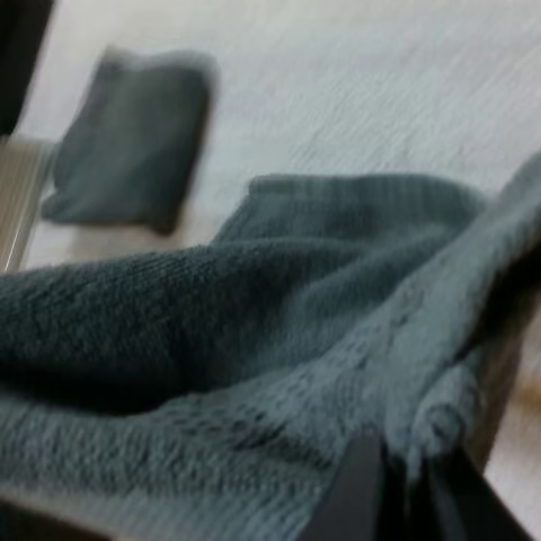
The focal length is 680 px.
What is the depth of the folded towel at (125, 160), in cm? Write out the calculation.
Physical span ≈ 13.5 cm
Edges: (111, 225), (149, 56)
Apparent span = √((149 − 111)² + (225 − 56)²) = 173 px
Distance = focal length × physical span ÷ apparent span = 680 × 13.5 ÷ 173 = 53.1 cm
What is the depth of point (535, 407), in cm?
35.4
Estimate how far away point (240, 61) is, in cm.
49.8
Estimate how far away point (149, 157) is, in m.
0.504
